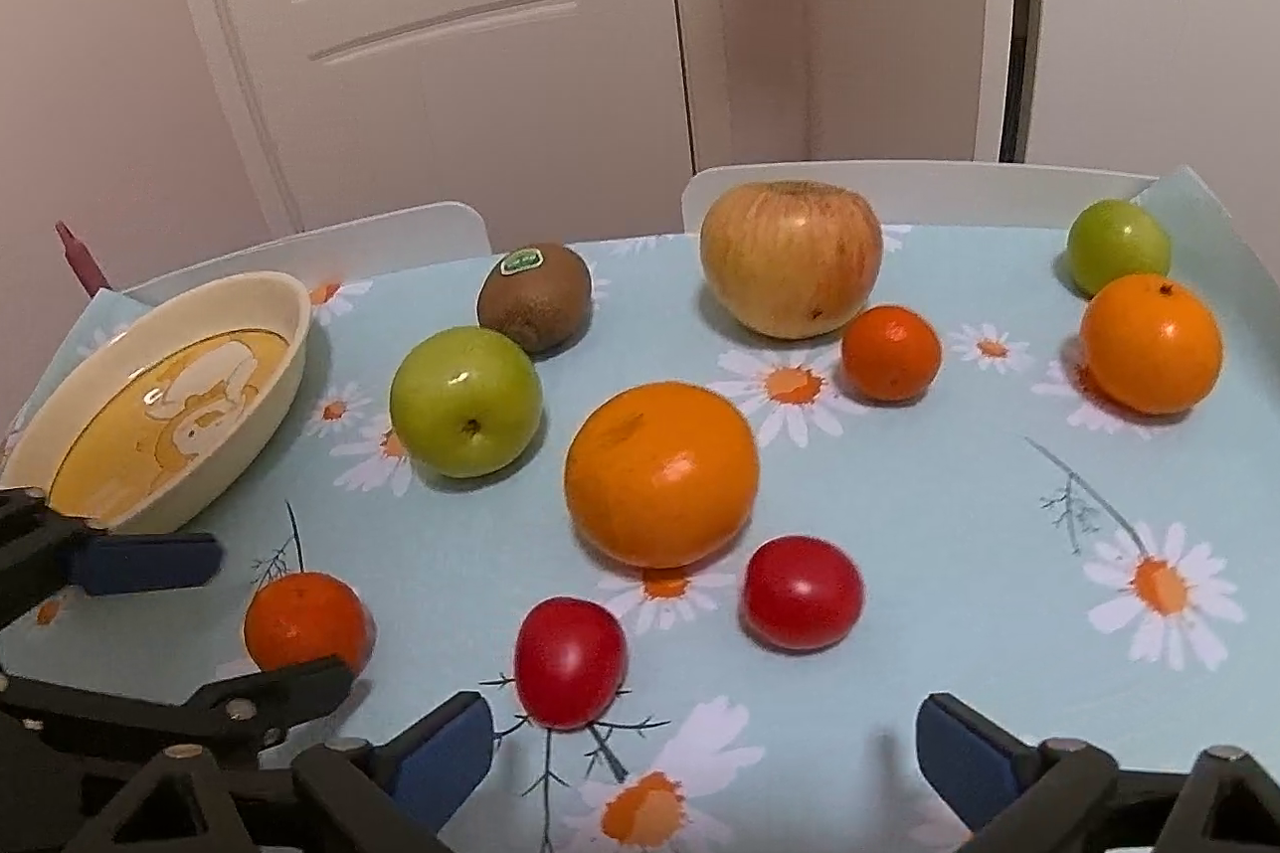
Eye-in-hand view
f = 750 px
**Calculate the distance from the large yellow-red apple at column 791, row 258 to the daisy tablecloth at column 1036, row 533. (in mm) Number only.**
133

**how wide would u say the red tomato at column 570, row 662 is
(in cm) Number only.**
3.1

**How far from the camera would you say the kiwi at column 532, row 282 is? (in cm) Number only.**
29.2

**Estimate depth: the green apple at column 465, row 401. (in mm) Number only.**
239

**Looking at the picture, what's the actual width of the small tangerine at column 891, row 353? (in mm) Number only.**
38

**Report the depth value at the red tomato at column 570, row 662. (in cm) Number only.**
19.1

